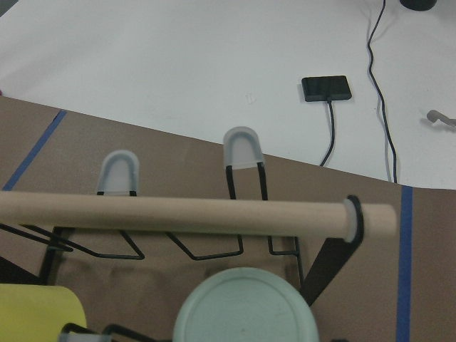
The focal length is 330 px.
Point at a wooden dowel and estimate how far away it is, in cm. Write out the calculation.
Pixel: (193, 214)
Opposite edges: (176, 231), (178, 198)
Apparent span = sqrt((178 - 176)^2 + (231 - 198)^2) = 33 px
Actual span ≈ 1.4 cm
Depth = focal length * actual span / apparent span = 330 * 1.4 / 33 = 14.0 cm
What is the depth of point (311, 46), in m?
0.61
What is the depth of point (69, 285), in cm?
29.6
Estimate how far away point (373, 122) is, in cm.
50.8
